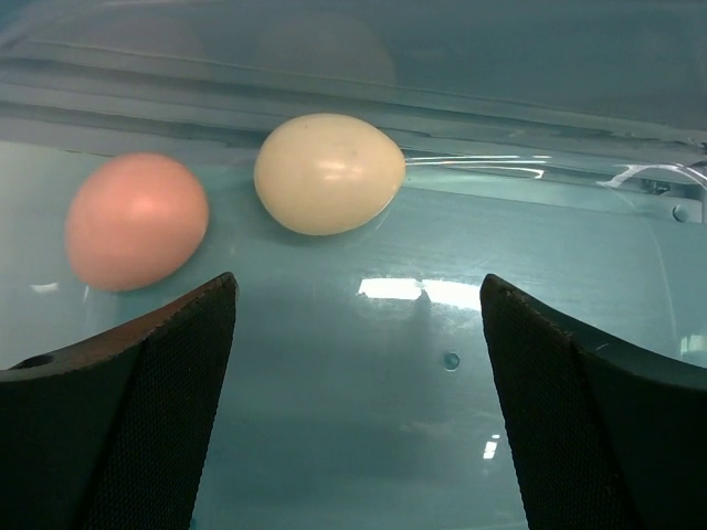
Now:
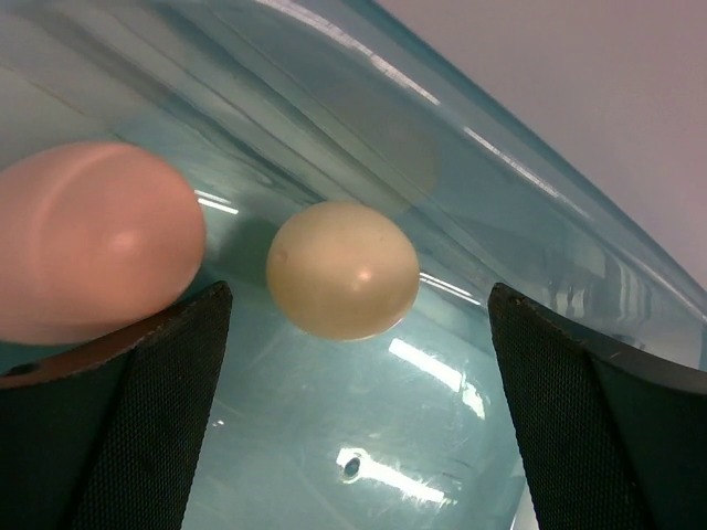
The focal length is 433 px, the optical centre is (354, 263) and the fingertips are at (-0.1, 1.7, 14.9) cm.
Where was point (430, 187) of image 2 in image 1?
[391, 76]
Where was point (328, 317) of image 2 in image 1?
[317, 217]
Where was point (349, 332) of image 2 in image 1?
[344, 225]
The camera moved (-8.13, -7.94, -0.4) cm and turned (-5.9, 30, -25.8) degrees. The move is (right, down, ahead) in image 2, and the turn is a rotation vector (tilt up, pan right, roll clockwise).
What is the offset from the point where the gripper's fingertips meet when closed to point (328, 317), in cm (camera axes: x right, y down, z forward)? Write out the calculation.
In image 1: (317, 217)
Lens distortion: small
Without the rotation = (317, 217) rotated by (5.9, -30, 25.8) degrees = (102, 86)
Disparity in y = 86 - 317 = -231 px
Pixels from centre = 86 - 263 = -177 px
Depth = (focal length · move down - pixels from centre · move ahead) / disparity = (433 · (-7.94) - (-177) · (-0.4)) / (-231) = (-3438.02 - 70.8) / (-231) = -3508.82 / (-231) = 15.2 cm
Right of the camera = (x - centre x) · depth / focal length = (328 - 354) · 15.2 / 433 = -0.9 cm
Down from the camera = (y - centre y) · depth / focal length = (317 - 263) · 15.2 / 433 = 1.9 cm
From the fingertips = (right, down, depth) - fingertips = (-0.9, 1.9, 15.2) - (-0.1, 1.7, 14.9) = (-0.8, 0.2, 0.3) cm
Between the fingers? yes
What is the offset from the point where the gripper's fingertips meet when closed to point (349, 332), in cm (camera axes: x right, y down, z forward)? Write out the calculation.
In image 1: (344, 225)
Lens distortion: small
Without the rotation = (344, 225) rotated by (5.9, -30, 25.8) degrees = (131, 113)
Disparity in y = 113 - 332 = -219 px
Pixels from centre = 113 - 263 = -150 px
Depth = (focal length · move down - pixels from centre · move ahead) / disparity = (433 · (-7.94) - (-150) · (-0.4)) / (-219) = (-3438.02 - 60) / (-219) = -3498.02 / (-219) = 16.0 cm
Right of the camera = (x - centre x) · depth / focal length = (349 - 354) · 16.0 / 433 = -0.2 cm
Down from the camera = (y - centre y) · depth / focal length = (332 - 263) · 16.0 / 433 = 2.5 cm
From the fingertips = (right, down, depth) - fingertips = (-0.2, 2.5, 16.0) - (-0.1, 1.7, 14.9) = (-0.1, 0.8, 1.1) cm
Between the fingers? maybe
